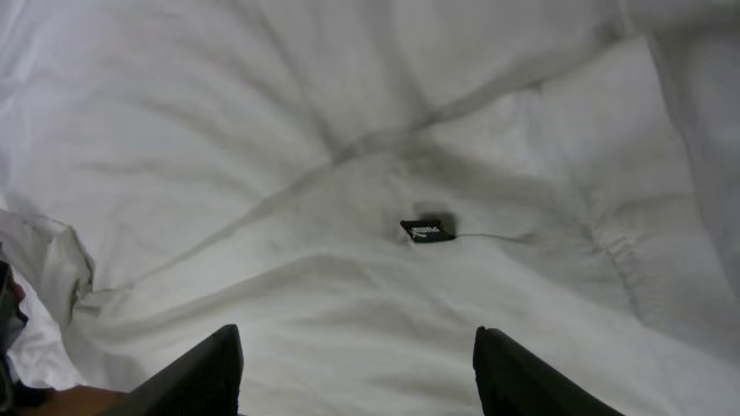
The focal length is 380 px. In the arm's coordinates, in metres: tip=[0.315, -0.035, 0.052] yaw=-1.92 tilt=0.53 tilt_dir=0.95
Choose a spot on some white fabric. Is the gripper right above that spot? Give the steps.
White fabric: at (232, 132)
Spot straight below the gripper: (446, 255)
Gap right in the image ≈ -0.116 m
Gap up in the image ≈ 0.042 m
Image right, in the arm's axes = (cos(yaw), sin(yaw)) = (cos(-1.92), sin(-1.92)) = (-0.342, -0.940)
Image up, in the arm's axes = (-sin(yaw), cos(yaw)) = (0.940, -0.342)
Move = gap right × image right + gap up × image up = -0.116 × (-0.342, -0.940) + 0.042 × (0.940, -0.342) = (0.079, 0.095) m
Target = tip + move = (0.315, -0.035) + (0.079, 0.095) = (0.394, 0.060) m
Length of the move = √(0.079² + 0.095²) = 0.124 m
Lined up (within 0.02 m)? 0.124 ≥ 0.02, so no
